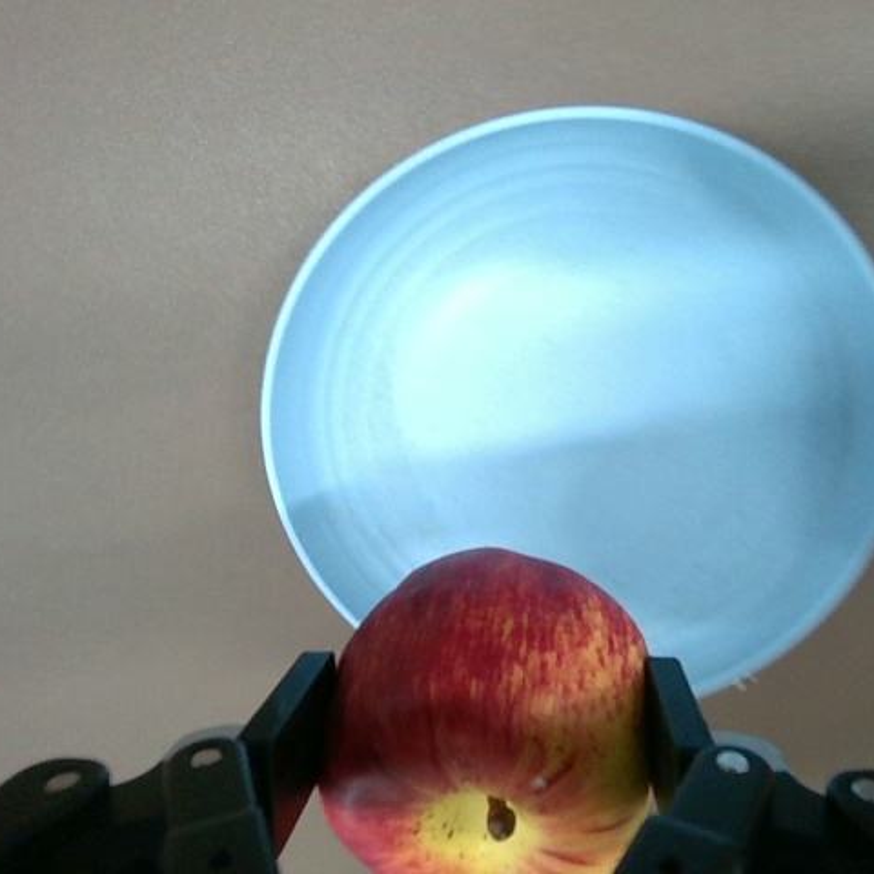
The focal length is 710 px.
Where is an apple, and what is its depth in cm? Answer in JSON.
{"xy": [485, 751], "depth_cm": 12.3}
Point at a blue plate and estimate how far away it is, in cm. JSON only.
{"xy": [587, 341], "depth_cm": 22.9}
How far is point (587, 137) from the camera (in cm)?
19.8
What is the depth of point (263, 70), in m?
0.21
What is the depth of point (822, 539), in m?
0.23
